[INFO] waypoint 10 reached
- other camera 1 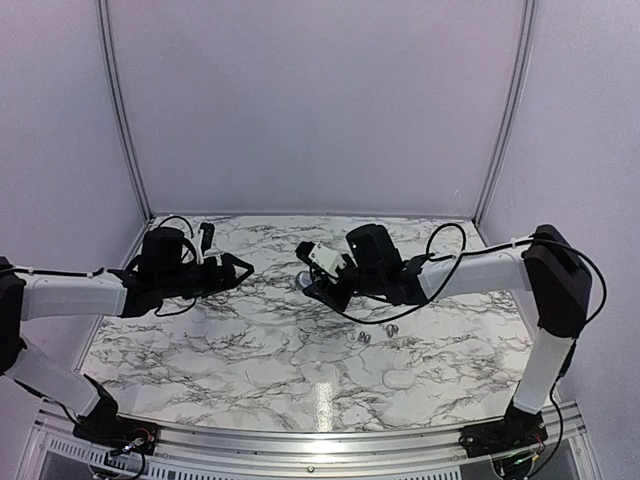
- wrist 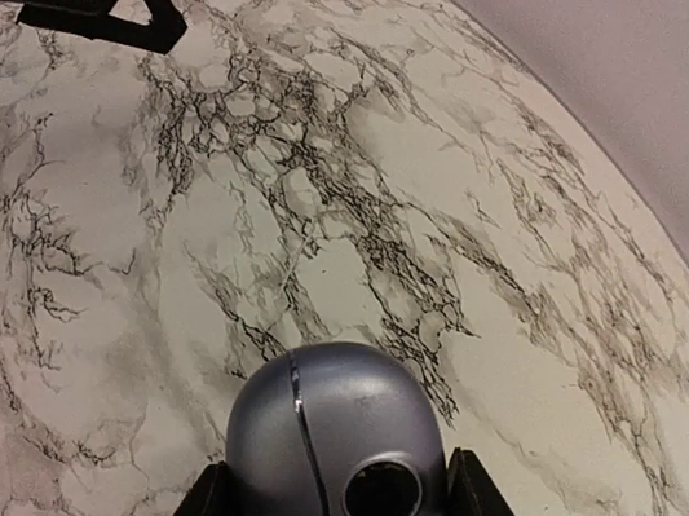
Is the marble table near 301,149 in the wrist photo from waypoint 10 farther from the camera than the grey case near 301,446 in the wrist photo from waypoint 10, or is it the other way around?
the marble table
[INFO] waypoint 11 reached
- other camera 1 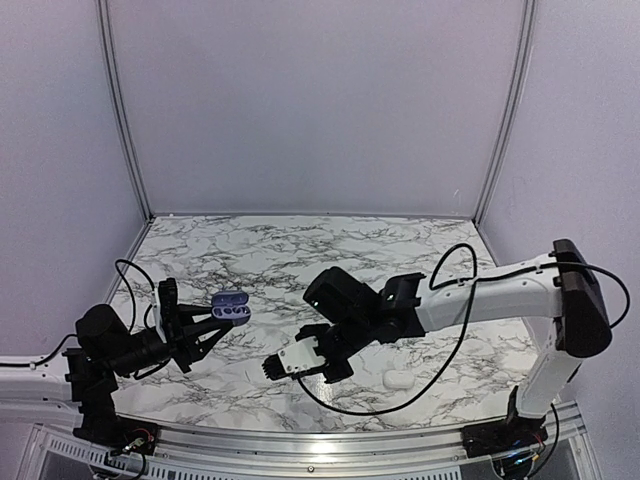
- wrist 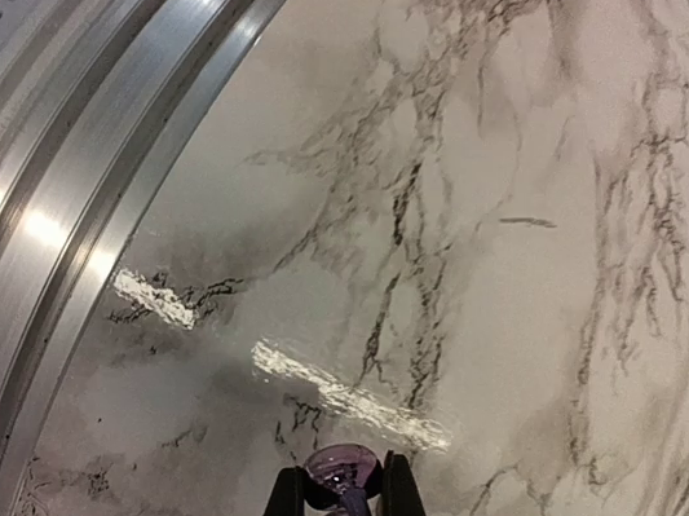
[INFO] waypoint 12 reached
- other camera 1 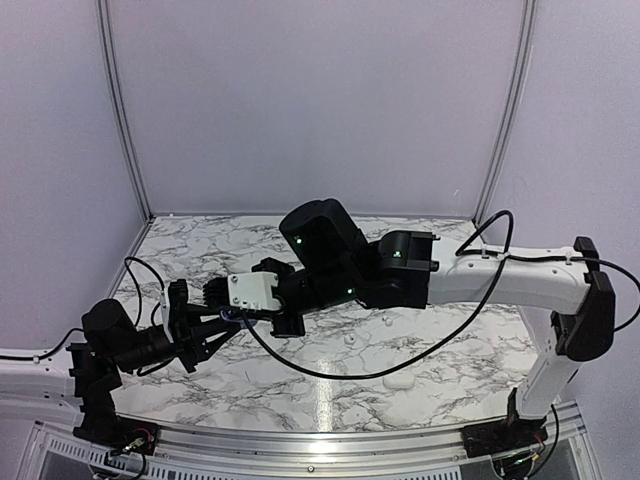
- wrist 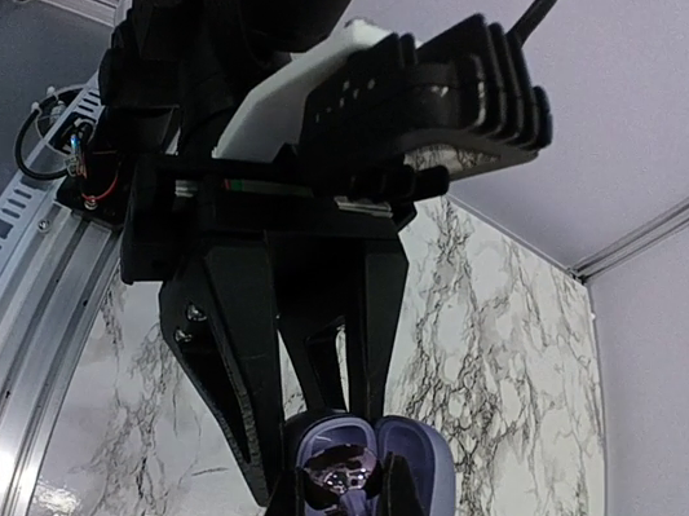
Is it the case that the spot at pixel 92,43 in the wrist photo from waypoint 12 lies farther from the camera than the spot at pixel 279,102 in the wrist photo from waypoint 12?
yep
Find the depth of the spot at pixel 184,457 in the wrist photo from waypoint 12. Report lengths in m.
0.297 meters
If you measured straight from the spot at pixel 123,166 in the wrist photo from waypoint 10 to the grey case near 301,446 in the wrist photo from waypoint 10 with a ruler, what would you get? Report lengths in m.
0.244 meters
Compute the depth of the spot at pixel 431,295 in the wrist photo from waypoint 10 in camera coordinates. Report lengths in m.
0.262 meters
